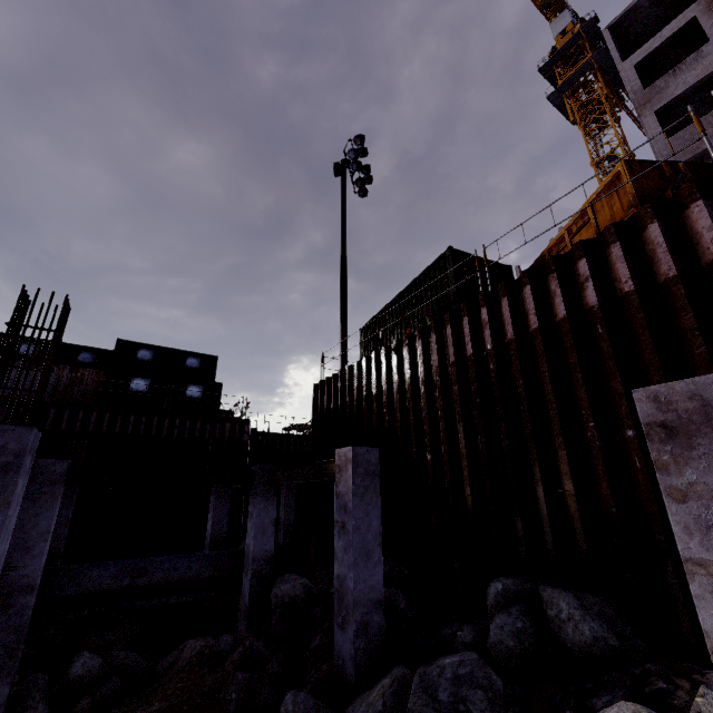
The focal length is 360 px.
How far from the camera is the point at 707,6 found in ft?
61.6

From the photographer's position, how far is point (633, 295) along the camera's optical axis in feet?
17.3

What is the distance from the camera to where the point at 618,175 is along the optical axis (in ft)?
22.1

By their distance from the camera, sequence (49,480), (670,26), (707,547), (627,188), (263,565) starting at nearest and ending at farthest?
(707,547)
(627,188)
(49,480)
(263,565)
(670,26)

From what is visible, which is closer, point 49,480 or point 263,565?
point 49,480

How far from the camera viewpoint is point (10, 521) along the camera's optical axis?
4.03 metres

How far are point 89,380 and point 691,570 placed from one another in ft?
75.8

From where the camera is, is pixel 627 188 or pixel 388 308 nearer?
pixel 627 188

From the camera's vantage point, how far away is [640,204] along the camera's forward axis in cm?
619

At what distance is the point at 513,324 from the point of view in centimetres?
691

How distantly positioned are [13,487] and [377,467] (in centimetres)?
498

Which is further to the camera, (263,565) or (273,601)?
(263,565)

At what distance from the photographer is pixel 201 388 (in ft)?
71.3

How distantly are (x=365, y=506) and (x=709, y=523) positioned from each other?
462 cm

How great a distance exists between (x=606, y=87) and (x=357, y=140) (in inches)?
1473

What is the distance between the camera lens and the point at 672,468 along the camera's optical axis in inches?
106

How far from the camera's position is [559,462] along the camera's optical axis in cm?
576

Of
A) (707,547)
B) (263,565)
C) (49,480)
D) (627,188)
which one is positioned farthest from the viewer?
(263,565)

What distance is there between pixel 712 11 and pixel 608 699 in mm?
30635

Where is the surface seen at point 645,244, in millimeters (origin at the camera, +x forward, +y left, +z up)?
(5367, -4352, 1686)

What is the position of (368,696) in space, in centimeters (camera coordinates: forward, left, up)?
(455, -15, -434)

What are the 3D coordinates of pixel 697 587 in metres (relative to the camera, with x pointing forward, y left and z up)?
(2.47, -2.37, -1.60)

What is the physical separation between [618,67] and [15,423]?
3322 centimetres
